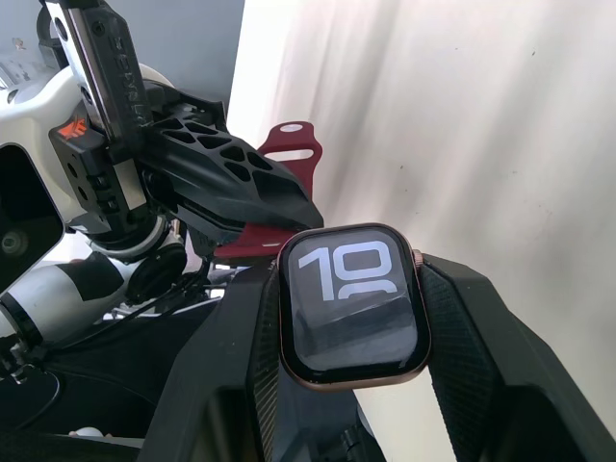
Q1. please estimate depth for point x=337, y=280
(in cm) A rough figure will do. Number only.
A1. 9

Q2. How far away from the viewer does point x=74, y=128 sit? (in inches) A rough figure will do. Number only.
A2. 5

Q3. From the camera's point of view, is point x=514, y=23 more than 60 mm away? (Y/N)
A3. Y

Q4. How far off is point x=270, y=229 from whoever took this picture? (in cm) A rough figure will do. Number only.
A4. 11

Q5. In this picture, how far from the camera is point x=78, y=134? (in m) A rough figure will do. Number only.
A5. 0.12

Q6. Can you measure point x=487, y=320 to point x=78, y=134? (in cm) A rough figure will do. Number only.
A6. 13

